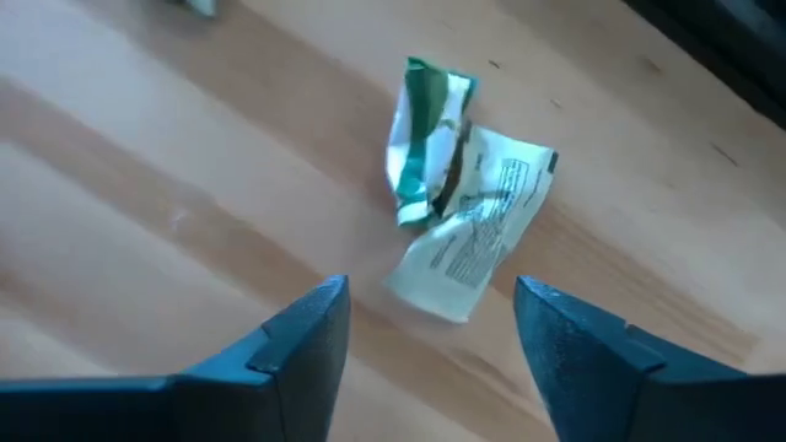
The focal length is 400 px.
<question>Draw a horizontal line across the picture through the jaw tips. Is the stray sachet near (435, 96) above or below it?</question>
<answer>above</answer>
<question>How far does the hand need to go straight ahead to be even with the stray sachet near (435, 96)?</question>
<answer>20 mm</answer>
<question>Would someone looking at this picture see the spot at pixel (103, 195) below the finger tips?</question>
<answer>no</answer>
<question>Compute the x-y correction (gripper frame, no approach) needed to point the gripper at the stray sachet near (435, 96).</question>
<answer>left: 0 mm; up: 50 mm</answer>
